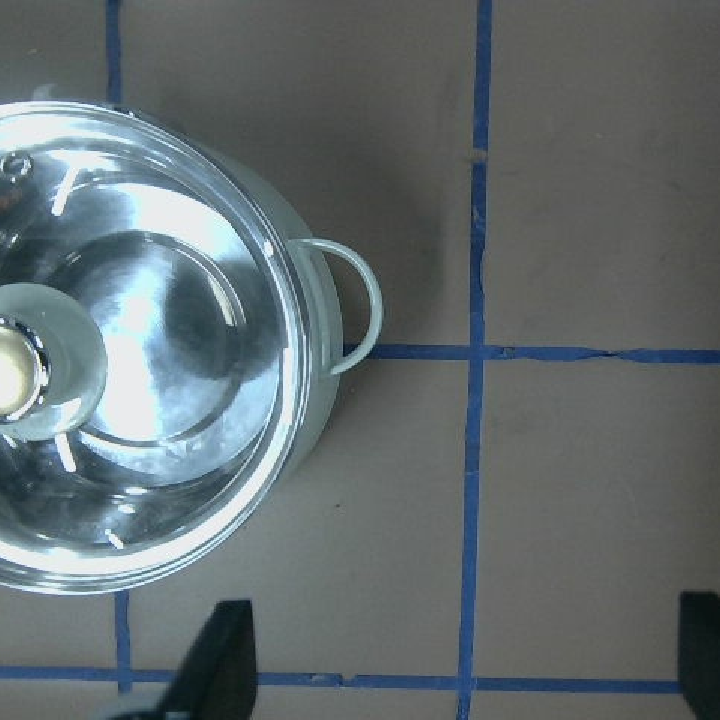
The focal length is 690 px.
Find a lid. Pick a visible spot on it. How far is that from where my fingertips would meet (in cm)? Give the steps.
Where the fingertips would meet: at (462, 616), depth ~ 16.0 cm
Lid: at (78, 198), depth ~ 39.7 cm
Ahead = object depth - fingertip depth = 39.7 - 16.0 = 23.7 cm
Right of the fingertips ~ -20.4 cm
Down from the fingertips ~ -15.0 cm
Total distance = sqrt(ahead**2 + right**2 + down**2) = sqrt(23.7**2 + (-20.4)**2 + (-15.0)**2) = 34.7 cm
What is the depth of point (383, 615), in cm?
49.0
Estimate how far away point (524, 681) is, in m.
0.495
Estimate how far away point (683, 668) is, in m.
0.143
